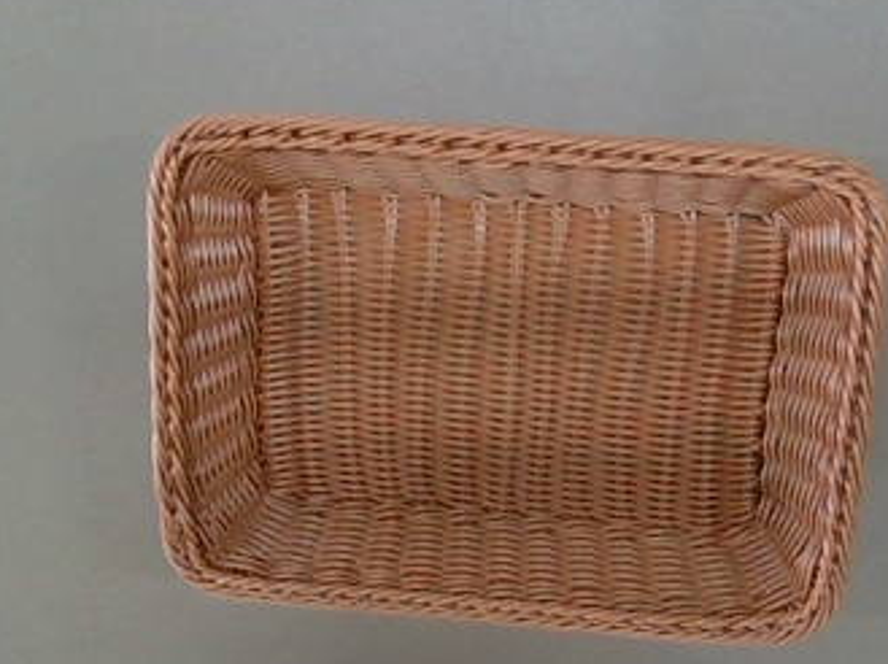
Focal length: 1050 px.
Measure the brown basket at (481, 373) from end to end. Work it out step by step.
True size: about 34.3 cm
Opposite edges: (154, 352), (868, 403)
Apparent size = sqrt((868 - 154)^2 + (403 - 352)^2) = 716 px
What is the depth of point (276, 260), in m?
0.56
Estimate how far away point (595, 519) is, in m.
0.57
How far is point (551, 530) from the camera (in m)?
0.57
